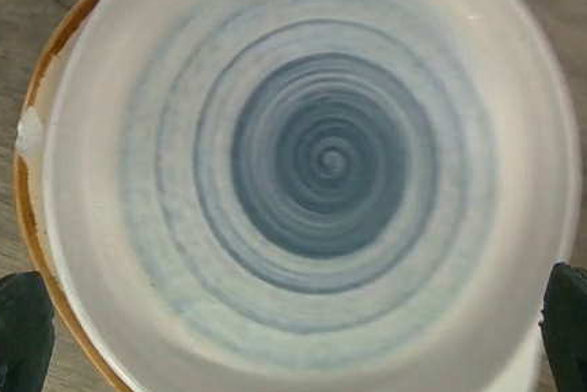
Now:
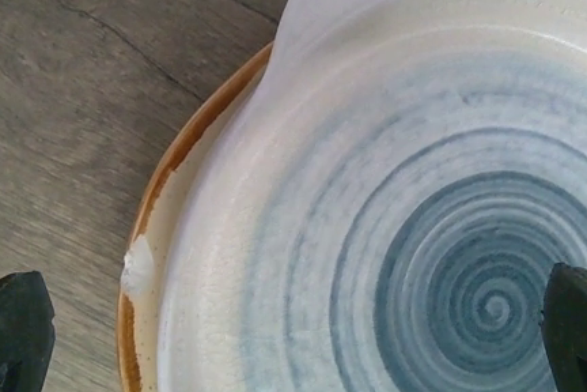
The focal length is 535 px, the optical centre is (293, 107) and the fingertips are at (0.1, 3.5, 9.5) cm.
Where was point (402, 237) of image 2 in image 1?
[249, 105]
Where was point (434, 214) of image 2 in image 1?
[275, 86]
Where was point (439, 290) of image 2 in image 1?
[283, 147]
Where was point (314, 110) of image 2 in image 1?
[168, 6]
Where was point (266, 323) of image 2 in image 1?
[141, 176]
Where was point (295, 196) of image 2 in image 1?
[159, 75]
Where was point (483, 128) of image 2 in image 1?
[311, 20]
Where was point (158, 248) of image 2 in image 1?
[45, 117]
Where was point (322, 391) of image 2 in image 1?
[191, 230]
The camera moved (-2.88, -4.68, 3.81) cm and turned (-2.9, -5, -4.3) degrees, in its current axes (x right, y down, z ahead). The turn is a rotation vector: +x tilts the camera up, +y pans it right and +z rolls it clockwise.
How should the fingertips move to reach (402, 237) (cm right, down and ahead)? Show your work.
In image 1: (249, 105)
Lens distortion: small
Corrected for the turn = (249, 105) rotated by (2.9, 5, 4.3) degrees = (297, 76)
Shift in y = 76 − 237 = -161 px
Pixels from centre = 76 − 107 = -31 px
Depth = (focal length × move down − pixels from centre × move ahead) / shift = (535 × (-4.68) − (-31) × 3.81) / (-161) = (-2503.8 − (-118.11)) / (-161) = -2385.69 / (-161) = 14.8 cm
Right of the camera = (x − centre x) × depth / focal length = (402 − 293) × 14.8 / 535 = 3.0 cm
Down from the camera = (y − centre y) × depth / focal length = (237 − 107) × 14.8 / 535 = 3.6 cm
From the fingertips = (right, down, depth) − fingertips = (3.0, 3.6, 14.8) − (0.1, 3.5, 9.5) = (2.9, 0.1, 5.3) cm
Between the fingers? no
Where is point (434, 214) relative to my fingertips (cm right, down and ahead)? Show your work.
In image 1: (275, 86)
Lens distortion: small
Corrected for the turn = (275, 86) rotated by (2.9, 5, 4.3) degrees = (324, 59)
Shift in y = 59 − 214 = -155 px
Pixels from centre = 59 − 107 = -48 px
Depth = (focal length × move down − pixels from centre × move ahead) / shift = (535 × (-4.68) − (-48) × 3.81) / (-155) = (-2503.8 − (-182.88)) / (-155) = -2320.92 / (-155) = 15.0 cm
Right of the camera = (x − centre x) × depth / focal length = (434 − 293) × 15.0 / 535 = 4.0 cm
Down from the camera = (y − centre y) × depth / focal length = (214 − 107) × 15.0 / 535 = 3.0 cm
From the fingertips = (right, down, depth) − fingertips = (4.0, 3.0, 15.0) − (0.1, 3.5, 9.5) = (3.9, -0.5, 5.5) cm
Between the fingers? no
